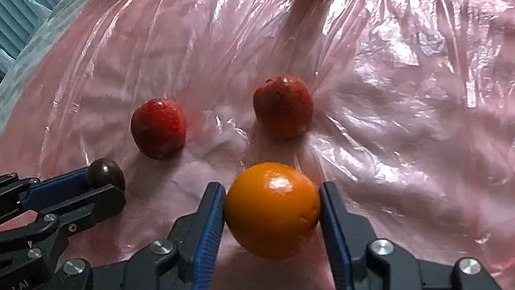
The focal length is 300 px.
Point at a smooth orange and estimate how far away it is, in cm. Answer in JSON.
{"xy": [273, 209], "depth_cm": 10.1}
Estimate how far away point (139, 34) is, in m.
0.230
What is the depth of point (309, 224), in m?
0.102
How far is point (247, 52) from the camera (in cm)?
19.4
